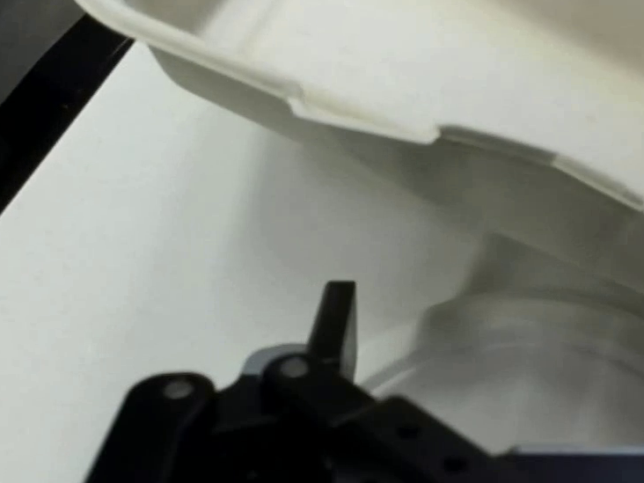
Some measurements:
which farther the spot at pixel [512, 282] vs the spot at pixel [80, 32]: spot at pixel [80, 32]
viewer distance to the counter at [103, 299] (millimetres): 222
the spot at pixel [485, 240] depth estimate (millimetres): 236
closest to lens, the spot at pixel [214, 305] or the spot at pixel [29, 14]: spot at pixel [214, 305]
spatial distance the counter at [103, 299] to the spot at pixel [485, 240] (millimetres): 134
